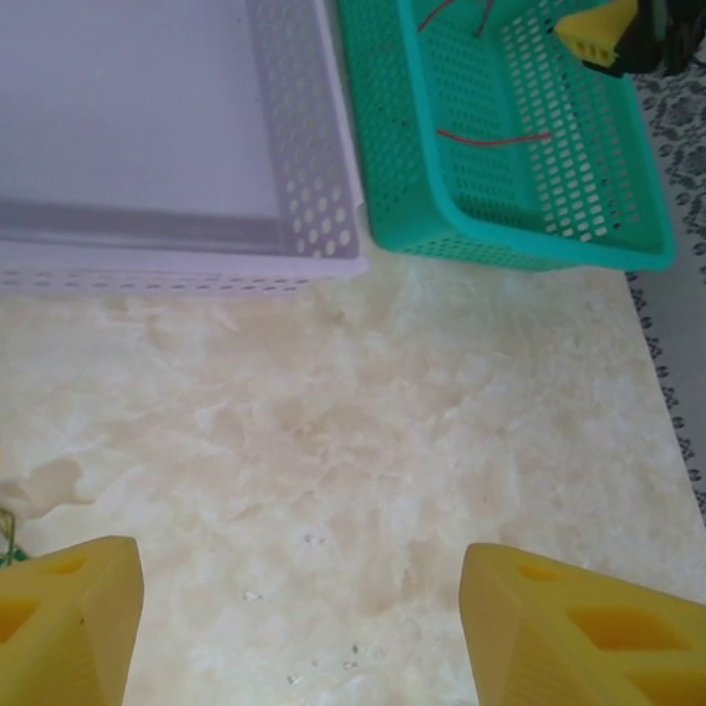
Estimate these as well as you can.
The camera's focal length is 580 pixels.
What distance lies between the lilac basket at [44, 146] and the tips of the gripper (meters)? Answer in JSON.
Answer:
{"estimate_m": 0.33}
